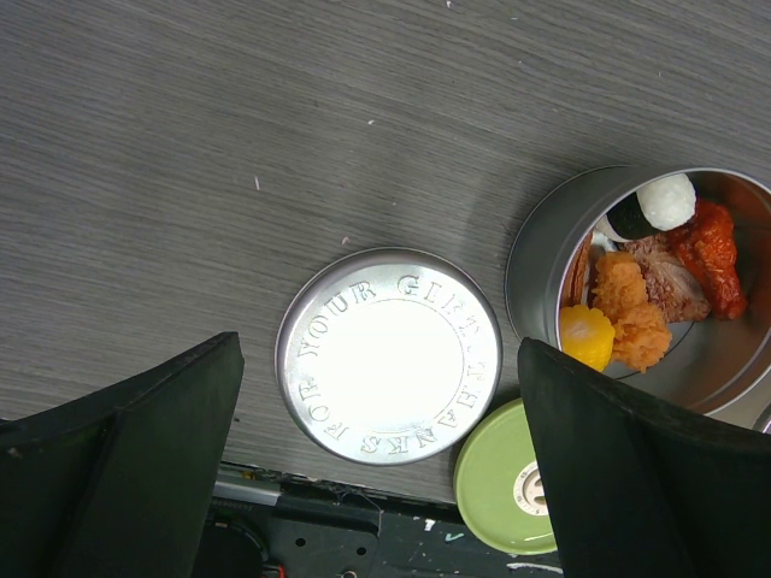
Figure out the distance from the fingertips to the steel lid @ 389,342. Reply in plain English.
Straight-line range from the fingertips to the steel lid @ 389,342: 12 cm.
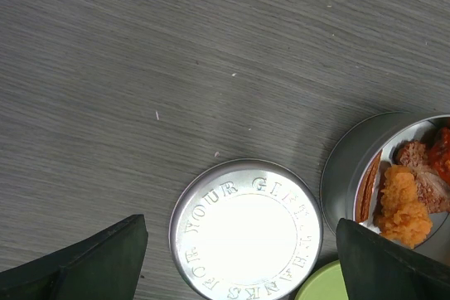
Figure out the distance from the fingertips to the steel lid @ 246,224. Reply in plain English.
Straight-line range from the fingertips to the steel lid @ 246,224: 12 cm.
